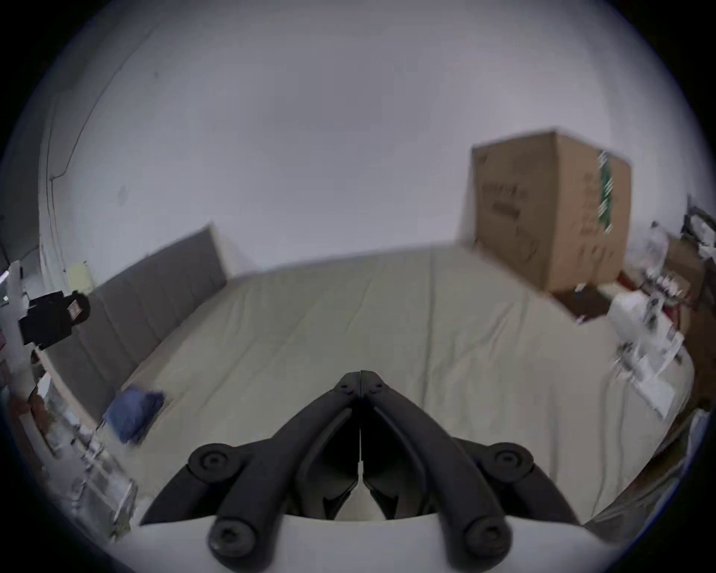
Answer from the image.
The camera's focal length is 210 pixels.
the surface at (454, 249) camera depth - 1053 mm.
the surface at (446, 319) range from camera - 548 mm.
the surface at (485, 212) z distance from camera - 805 mm.
